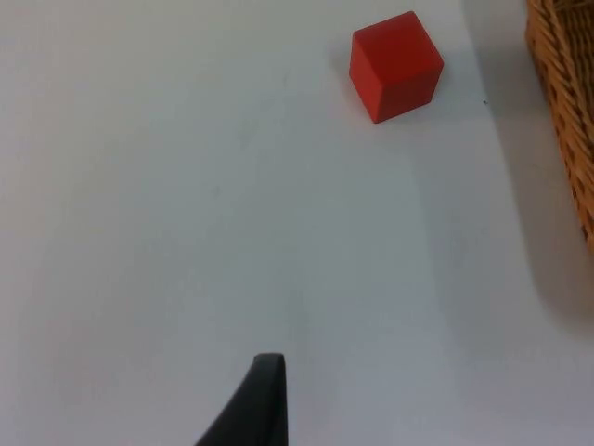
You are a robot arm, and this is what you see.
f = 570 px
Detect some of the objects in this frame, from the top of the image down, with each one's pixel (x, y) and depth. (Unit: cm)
brown wicker basket: [560, 33]; 37.3 cm
red cube: [395, 70]; 38.9 cm

